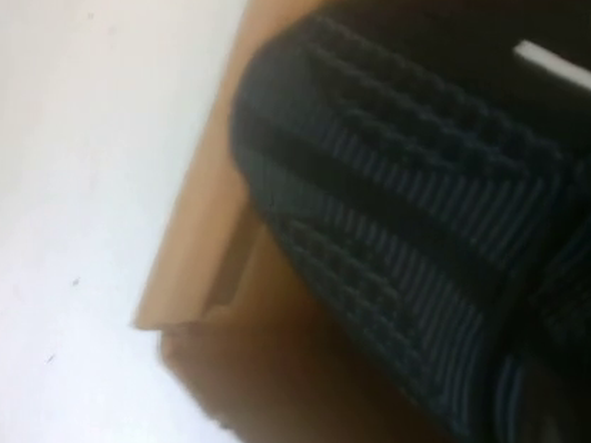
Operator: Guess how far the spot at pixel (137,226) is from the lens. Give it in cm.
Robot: ~44.4 centimetres
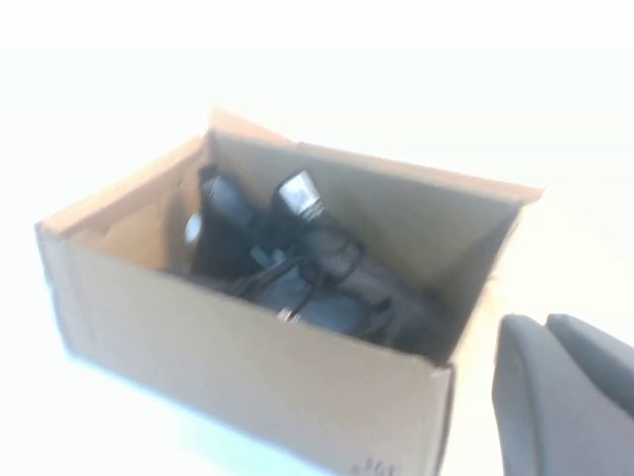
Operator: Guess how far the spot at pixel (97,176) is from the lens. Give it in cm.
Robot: ~71.8 centimetres
